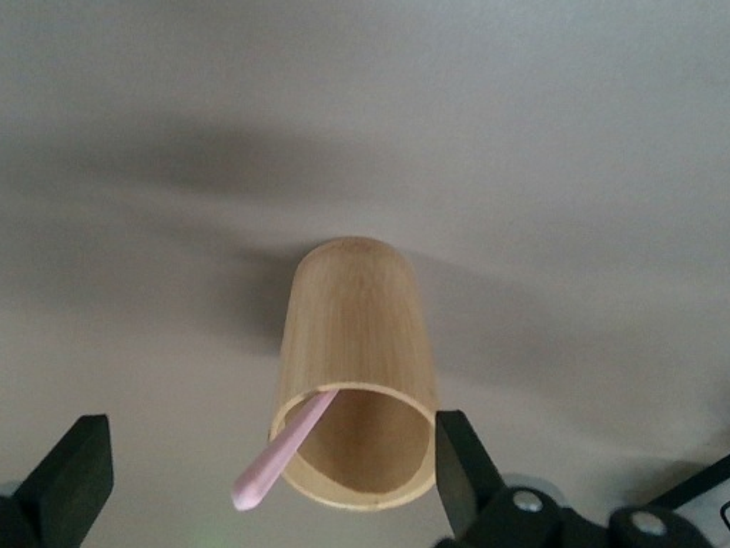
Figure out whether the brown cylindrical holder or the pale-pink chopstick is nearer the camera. pale-pink chopstick
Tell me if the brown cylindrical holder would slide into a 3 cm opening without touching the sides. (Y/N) N
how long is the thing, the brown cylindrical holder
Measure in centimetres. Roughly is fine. 15
